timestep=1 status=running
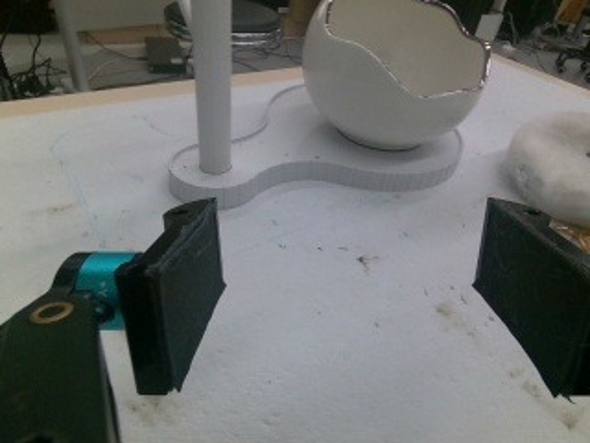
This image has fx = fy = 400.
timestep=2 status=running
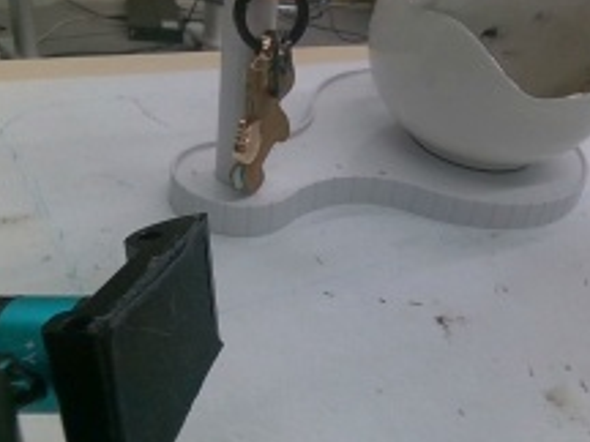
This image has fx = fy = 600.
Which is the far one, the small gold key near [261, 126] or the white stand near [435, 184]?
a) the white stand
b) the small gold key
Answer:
a
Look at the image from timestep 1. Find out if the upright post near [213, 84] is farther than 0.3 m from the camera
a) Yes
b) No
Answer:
b
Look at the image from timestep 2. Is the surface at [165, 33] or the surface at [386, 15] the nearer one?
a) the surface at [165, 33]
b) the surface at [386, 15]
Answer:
b
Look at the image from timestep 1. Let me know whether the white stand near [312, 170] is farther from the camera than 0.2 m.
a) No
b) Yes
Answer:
b
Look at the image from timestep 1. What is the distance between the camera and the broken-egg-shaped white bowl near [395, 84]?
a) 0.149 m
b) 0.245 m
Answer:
b
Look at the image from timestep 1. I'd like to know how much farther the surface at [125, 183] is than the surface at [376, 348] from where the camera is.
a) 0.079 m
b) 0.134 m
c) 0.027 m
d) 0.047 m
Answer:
a
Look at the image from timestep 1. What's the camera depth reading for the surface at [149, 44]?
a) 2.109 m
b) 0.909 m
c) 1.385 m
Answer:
a
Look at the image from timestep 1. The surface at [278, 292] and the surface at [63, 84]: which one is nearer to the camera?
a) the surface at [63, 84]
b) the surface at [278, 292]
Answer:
b
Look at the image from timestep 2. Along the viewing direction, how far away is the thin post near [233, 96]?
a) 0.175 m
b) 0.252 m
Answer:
b
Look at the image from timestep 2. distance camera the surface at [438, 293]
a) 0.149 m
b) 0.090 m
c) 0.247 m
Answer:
c
